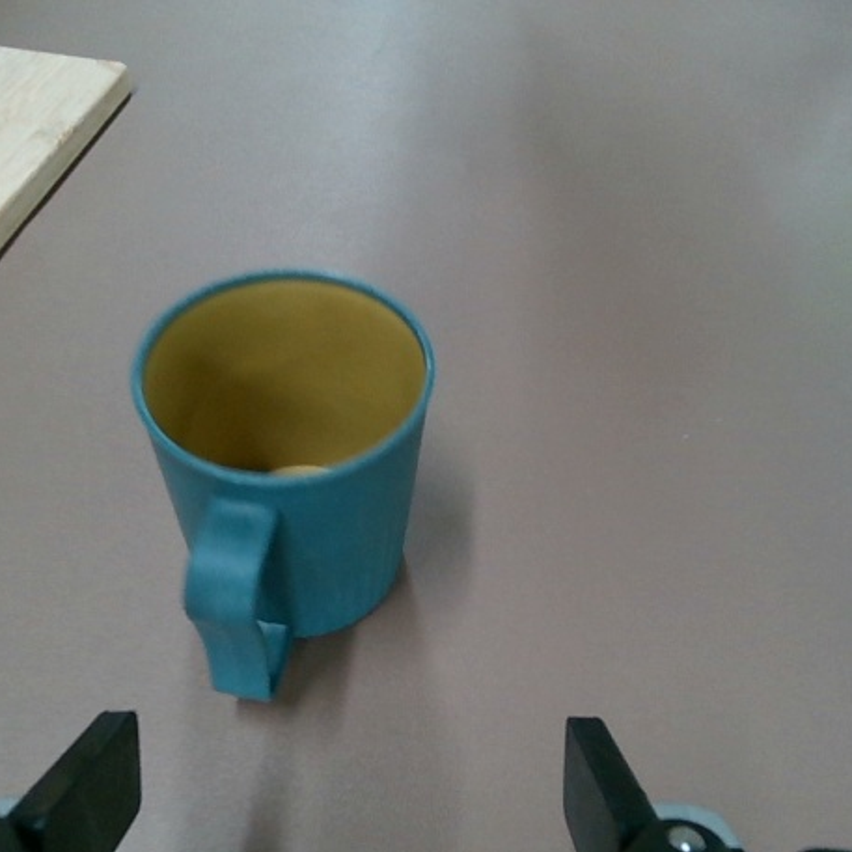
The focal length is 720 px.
The TCP, moving up or down in the tool frame to center on the cup @ (288, 457), needs to go 51 millimeters up.
I need to move sideways to line up with the cup @ (288, 457), and the move is 33 millimeters to the left.
Depth-wise, along the approach, the cup @ (288, 457) lies in front of the fingers by 117 millimeters.
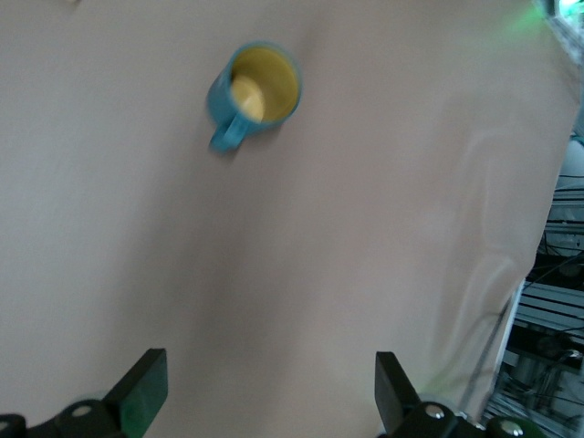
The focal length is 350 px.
The TCP, moving up or down in the tool frame to center on the cup @ (256, 89), needs to go 202 millimeters up.
I need to move sideways to line up with the cup @ (256, 89), and the move is 37 millimeters to the left.
Depth-wise, along the approach, the cup @ (256, 89) lies in front of the fingers by 290 millimeters.
